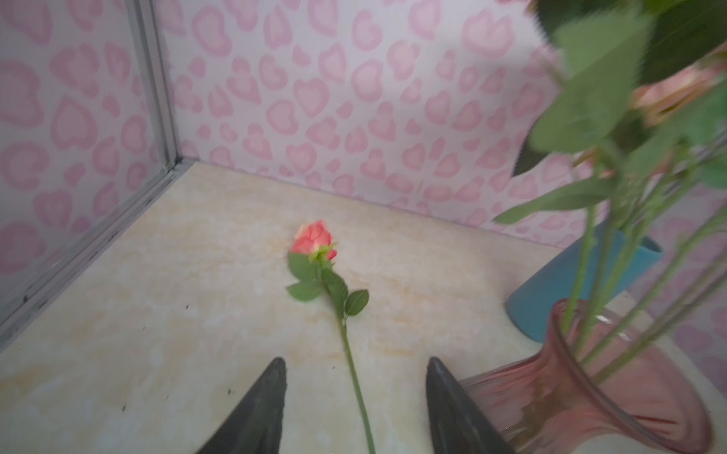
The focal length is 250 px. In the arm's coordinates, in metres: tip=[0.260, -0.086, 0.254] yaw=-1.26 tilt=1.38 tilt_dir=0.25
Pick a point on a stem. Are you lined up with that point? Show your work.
Stem: pixel (342, 322)
Spot straight below the gripper: below the picture
Gap right in the picture ~ 0.053 m
Gap up in the picture ~ 0.176 m
Picture right, in the arm's axes = (cos(yaw), sin(yaw)) = (cos(-1.26), sin(-1.26)) = (0.306, -0.952)
Picture up, in the arm's axes = (-sin(yaw), cos(yaw)) = (0.952, 0.306)
Move = gap right * picture right + gap up * picture up = 0.053 * (0.306, -0.952) + 0.176 * (0.952, 0.306) = (0.184, 0.003) m
New position = tip + move = (0.260, -0.086) + (0.184, 0.003) = (0.444, -0.083) m
Length of the move = sqrt(0.184**2 + 0.003**2) = 0.184 m
Lined up (within 0.02 m)? 0.184 >= 0.02, so no
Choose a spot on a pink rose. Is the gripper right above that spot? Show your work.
Pink rose: pixel (314, 238)
Spot straight below the gripper: below the picture
Gap right in the picture ~ -0.009 m
Gap up in the picture ~ 0.290 m
Picture right, in the arm's axes = (cos(yaw), sin(yaw)) = (cos(-1.26), sin(-1.26)) = (0.306, -0.952)
Picture up, in the arm's axes = (-sin(yaw), cos(yaw)) = (0.952, 0.306)
Move = gap right * picture right + gap up * picture up = -0.009 * (0.306, -0.952) + 0.290 * (0.952, 0.306) = (0.273, 0.097) m
New position = tip + move = (0.260, -0.086) + (0.273, 0.097) = (0.533, 0.011) m
Length of the move = sqrt(0.273**2 + 0.097**2) = 0.290 m
Lined up (within 0.02 m)? 0.290 >= 0.02, so no
